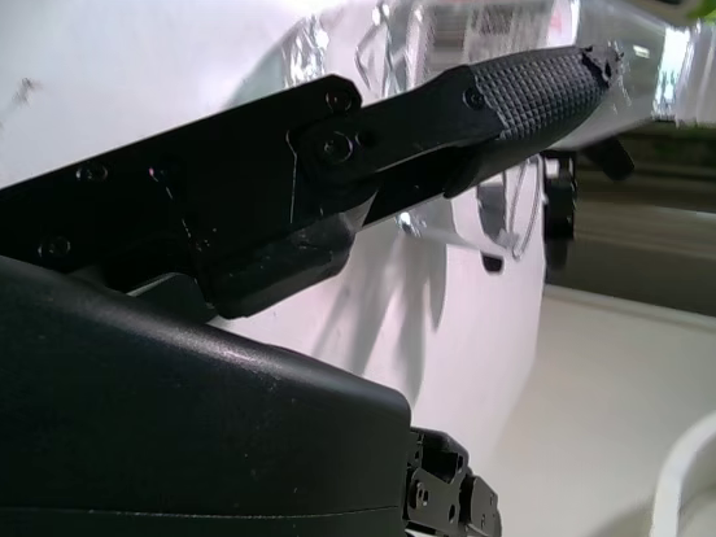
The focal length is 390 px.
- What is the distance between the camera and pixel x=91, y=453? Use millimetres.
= 46
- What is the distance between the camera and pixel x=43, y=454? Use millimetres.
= 42
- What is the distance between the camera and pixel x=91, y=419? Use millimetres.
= 46
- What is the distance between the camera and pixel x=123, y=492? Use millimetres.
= 48
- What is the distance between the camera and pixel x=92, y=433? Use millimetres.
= 46
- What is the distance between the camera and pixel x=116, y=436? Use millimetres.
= 47
